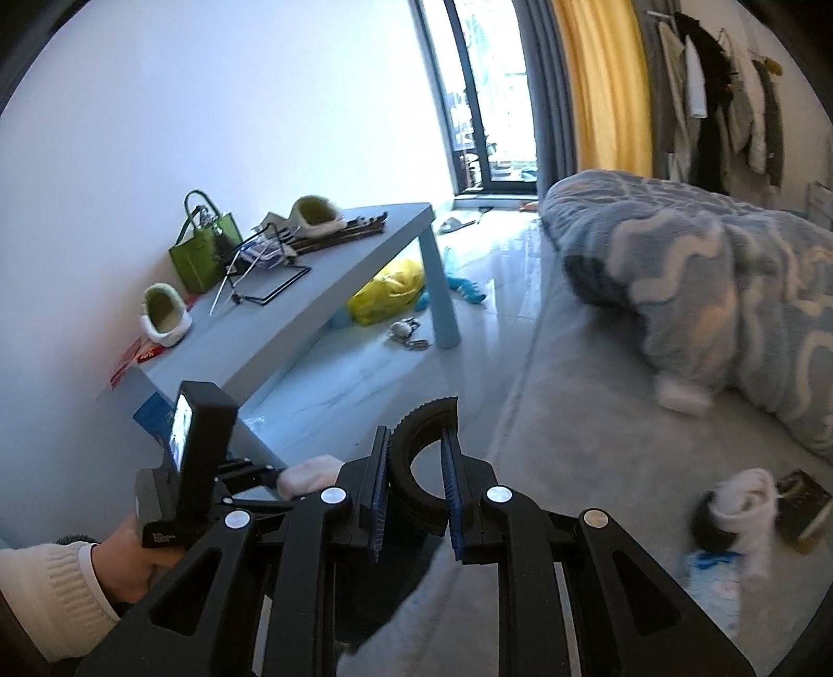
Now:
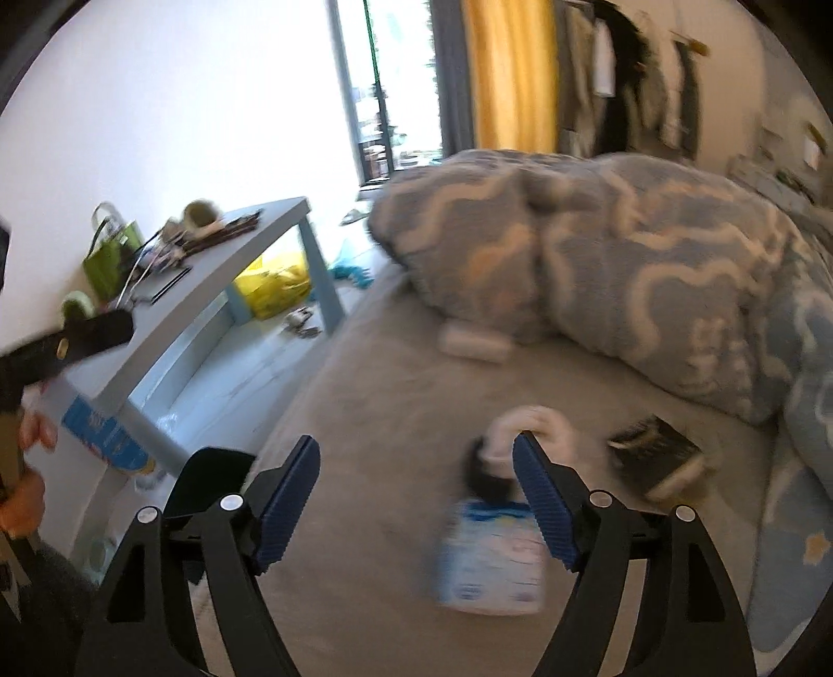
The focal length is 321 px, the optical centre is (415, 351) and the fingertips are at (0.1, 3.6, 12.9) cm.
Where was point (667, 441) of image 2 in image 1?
[810, 490]
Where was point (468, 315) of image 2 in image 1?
[680, 369]
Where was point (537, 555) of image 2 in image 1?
[737, 592]
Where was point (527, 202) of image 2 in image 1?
[734, 262]
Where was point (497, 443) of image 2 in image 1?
[735, 503]
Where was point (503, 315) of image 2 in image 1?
[709, 371]
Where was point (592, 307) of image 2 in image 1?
[774, 371]
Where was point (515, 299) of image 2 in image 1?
[722, 358]
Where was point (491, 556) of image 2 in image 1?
[714, 598]
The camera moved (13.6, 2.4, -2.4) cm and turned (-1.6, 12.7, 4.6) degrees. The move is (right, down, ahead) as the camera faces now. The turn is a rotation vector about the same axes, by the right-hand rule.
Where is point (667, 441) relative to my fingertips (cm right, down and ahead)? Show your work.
Match in image 1: (810, 490)
Lens distortion: too large to triangulate
Estimated depth ~ 17.0 cm
Right of the camera ~ 18.1 cm
Down from the camera ~ 6.4 cm
From the fingertips = (right, down, depth) - fingertips = (18.1, 6.4, 17.0) - (0.1, 3.6, 12.9) = (18.0, 2.8, 4.1) cm
Between the fingers? no
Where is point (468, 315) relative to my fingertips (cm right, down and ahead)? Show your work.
Match in image 1: (680, 369)
Lens distortion: too large to triangulate
Estimated depth ~ 28.0 cm
Right of the camera = (x - centre x) * depth / focal length = (468 - 415) * 28.0 / 321 = 4.6 cm
Down from the camera = (y - centre y) * depth / focal length = (315 - 351) * 28.0 / 321 = -3.1 cm
From the fingertips = (right, down, depth) - fingertips = (4.6, -3.1, 28.0) - (0.1, 3.6, 12.9) = (4.5, -6.7, 15.1) cm
Between the fingers? no
